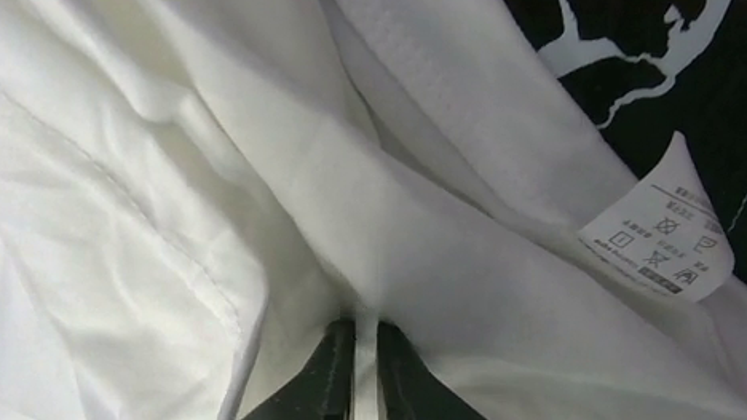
Which edge of the care label located at (661, 237), right or left as the camera sees it, should a person grab to hold it at the end nearest the gripper?
A: right
B: left
B
Which edge of the photo, right or left, is the cloth located at (190, 109) nearer to?
A: left
B: right
A
If you had to point to where the cloth located at (190, 109) isn't, would you point right or left of centre?
A: right
B: left
A
